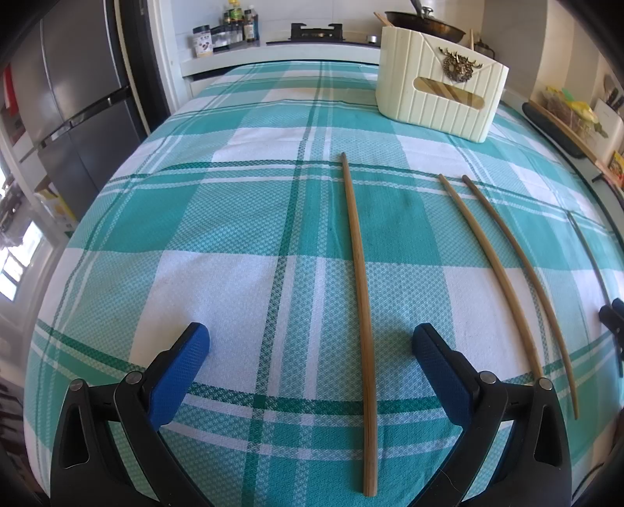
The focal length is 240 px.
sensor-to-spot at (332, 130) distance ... 0.227 metres
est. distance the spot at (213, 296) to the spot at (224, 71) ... 0.711 metres
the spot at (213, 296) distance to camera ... 0.121 metres
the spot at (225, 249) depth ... 0.140 metres
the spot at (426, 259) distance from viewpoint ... 0.135 metres
